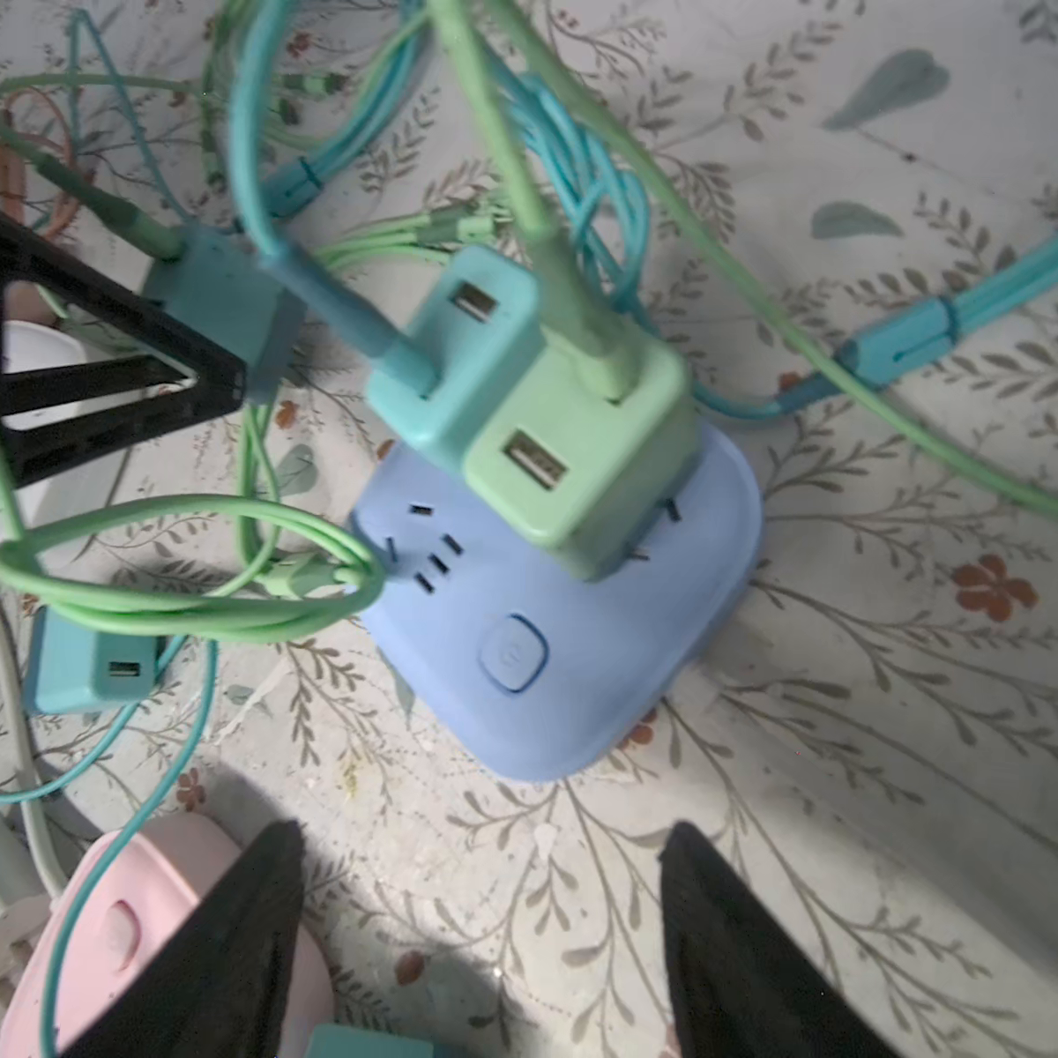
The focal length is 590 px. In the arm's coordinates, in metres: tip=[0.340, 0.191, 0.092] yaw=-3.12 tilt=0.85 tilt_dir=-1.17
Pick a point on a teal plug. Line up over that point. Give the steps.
Teal plug: pixel (473, 328)
Spot straight below the gripper: (588, 795)
Offset right in the picture: about 0.001 m
Offset up in the picture: about 0.088 m
Picture right, in the arm's axes = (cos(yaw), sin(yaw)) = (cos(-3.12), sin(-3.12)) = (-1.000, -0.022)
Picture up, in the arm's axes = (-sin(yaw), cos(yaw)) = (0.022, -1.000)
Move = offset right * picture right + offset up * picture up = 0.001 * (-1.000, -0.022) + 0.088 * (0.022, -1.000) = (0.001, -0.088) m
New position = tip + move = (0.340, 0.191) + (0.001, -0.088) = (0.341, 0.103) m
Distance to move = sqrt(0.001^2 + (-0.088)^2) = 0.088 m
Lined up before moving (within 0.02 m)? 0.088 >= 0.02, so no
